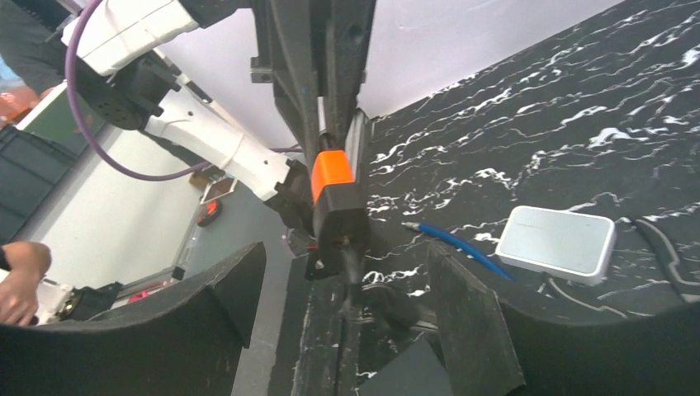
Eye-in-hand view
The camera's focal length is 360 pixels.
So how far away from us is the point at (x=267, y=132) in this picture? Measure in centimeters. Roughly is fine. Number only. 89
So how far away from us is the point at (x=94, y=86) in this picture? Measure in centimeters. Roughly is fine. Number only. 40
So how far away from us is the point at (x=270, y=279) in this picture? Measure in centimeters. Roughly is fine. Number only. 67
